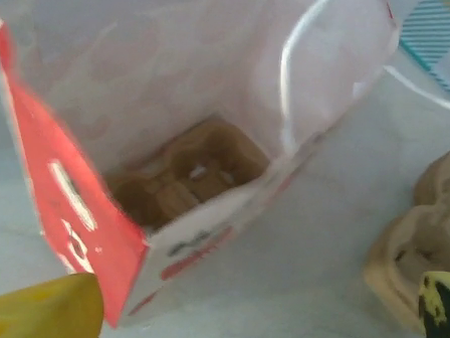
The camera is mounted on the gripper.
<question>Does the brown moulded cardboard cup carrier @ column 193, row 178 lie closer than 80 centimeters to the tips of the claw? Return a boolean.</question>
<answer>True</answer>
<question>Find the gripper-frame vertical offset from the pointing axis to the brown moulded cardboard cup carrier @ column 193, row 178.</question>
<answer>Down by 14.2 centimeters</answer>
